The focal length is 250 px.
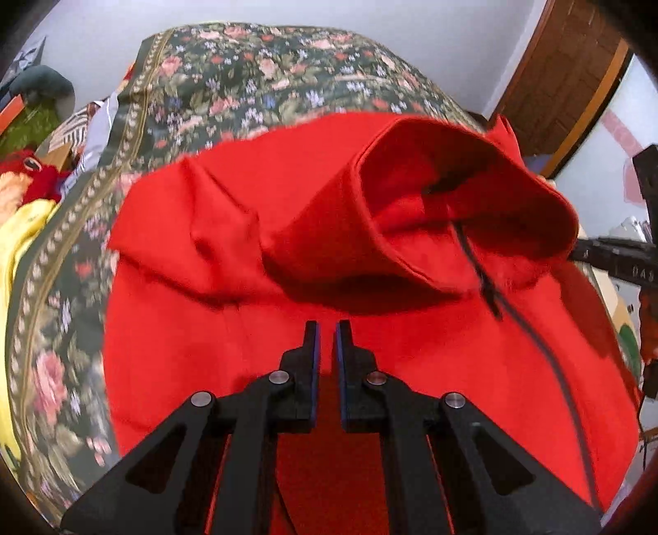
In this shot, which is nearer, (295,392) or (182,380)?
(295,392)

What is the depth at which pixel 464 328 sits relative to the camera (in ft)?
0.42

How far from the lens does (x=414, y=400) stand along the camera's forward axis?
2.58 inches

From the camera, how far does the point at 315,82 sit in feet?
0.95

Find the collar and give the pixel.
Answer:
(465, 198)

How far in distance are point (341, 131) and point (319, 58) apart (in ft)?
1.15

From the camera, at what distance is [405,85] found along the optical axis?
0.40 m

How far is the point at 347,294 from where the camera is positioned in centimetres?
14.2

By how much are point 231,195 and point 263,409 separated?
0.508 ft

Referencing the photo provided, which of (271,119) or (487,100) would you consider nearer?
(271,119)

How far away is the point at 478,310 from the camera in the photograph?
0.14m

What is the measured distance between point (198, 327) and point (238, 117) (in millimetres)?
276

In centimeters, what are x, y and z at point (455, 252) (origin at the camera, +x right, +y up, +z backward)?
(7.8, 0.8, -14.3)

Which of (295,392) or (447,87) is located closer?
(295,392)

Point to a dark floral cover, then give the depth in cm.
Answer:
[255, 74], 35.3 cm

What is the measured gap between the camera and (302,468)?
0.09 meters

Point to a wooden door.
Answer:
(567, 74)

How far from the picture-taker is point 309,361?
0.09 m

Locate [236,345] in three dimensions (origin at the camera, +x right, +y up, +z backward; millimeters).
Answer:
(-54, -46, -135)

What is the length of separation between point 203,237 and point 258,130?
19.2cm

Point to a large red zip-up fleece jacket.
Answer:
[287,230]
